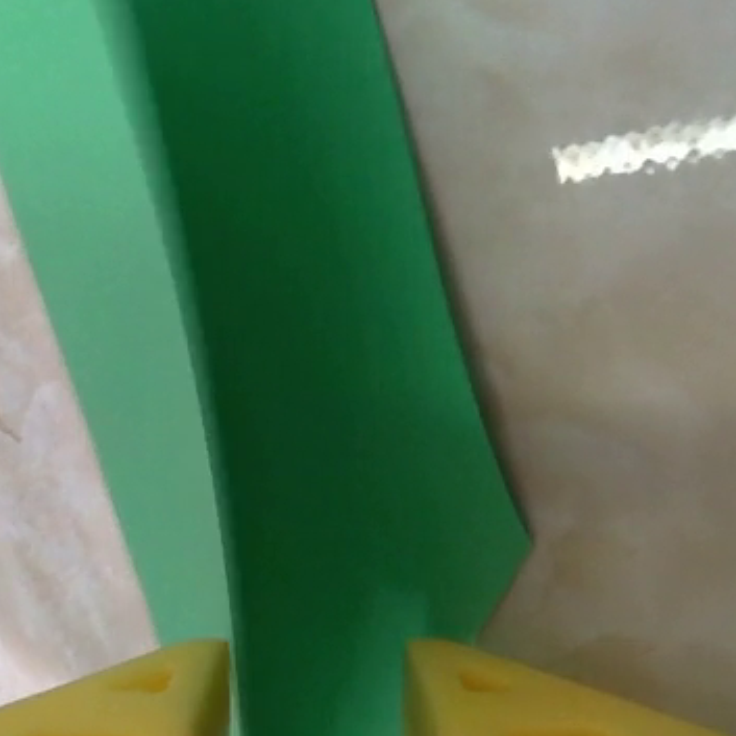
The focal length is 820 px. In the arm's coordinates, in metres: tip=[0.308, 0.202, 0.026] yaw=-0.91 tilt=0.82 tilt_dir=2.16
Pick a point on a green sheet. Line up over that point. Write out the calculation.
Green sheet: at (240, 169)
Where the gripper would land: (341, 661)
Gap right in the image ≈ -0.015 m
Gap up in the image ≈ 0.054 m
Image right, in the arm's axes = (cos(yaw), sin(yaw)) = (cos(-0.91), sin(-0.91)) = (0.614, -0.790)
Image up, in the arm's axes = (-sin(yaw), cos(yaw)) = (0.790, 0.614)
Move = gap right * image right + gap up * image up = -0.015 * (0.614, -0.790) + 0.054 * (0.790, 0.614) = (0.033, 0.045) m
Target = tip + move = (0.308, 0.202) + (0.033, 0.045) = (0.341, 0.247) m
Distance to move = sqrt(0.033^2 + 0.045^2) = 0.056 m
Already lined up (within 0.02 m)? 0.056 >= 0.02, so no
